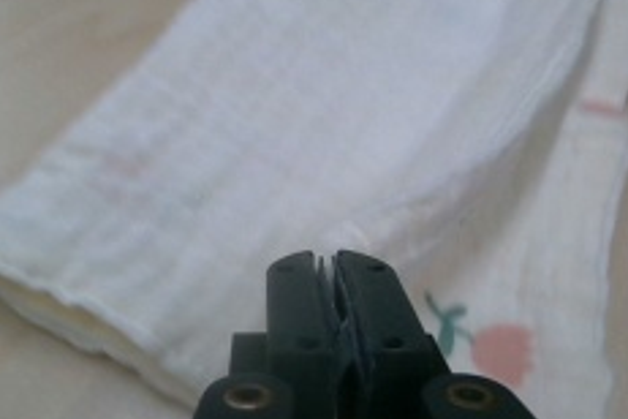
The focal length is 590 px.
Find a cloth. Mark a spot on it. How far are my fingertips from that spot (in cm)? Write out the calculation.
Where the fingertips would meet: pixel (319, 303), depth ≈ 11.4 cm
Cloth: pixel (368, 107), depth ≈ 18.5 cm
Forward = object depth − fingertip depth = 18.5 − 11.4 = 7.1 cm
Right of the fingertips ≈ 2.1 cm
Down from the fingertips ≈ -5.7 cm
Distance = √(forward² + right² + down²) = √(7.1² + 2.1² + (-5.7)²) = 9.3 cm
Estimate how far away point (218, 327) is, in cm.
12.7
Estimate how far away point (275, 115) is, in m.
0.179
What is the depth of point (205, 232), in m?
0.149
